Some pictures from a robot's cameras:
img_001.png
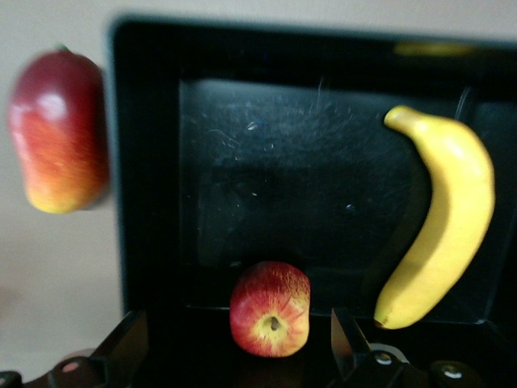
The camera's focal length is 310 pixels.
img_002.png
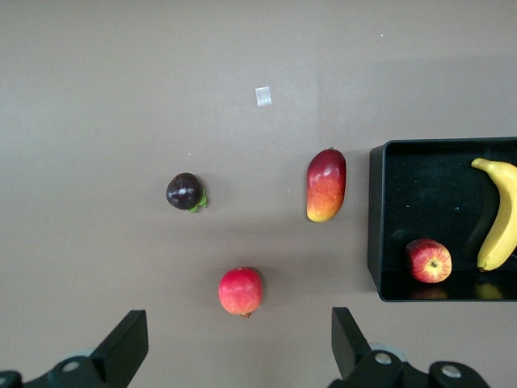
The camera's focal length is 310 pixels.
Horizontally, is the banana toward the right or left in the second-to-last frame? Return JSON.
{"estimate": "right"}
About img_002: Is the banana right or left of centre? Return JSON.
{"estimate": "right"}
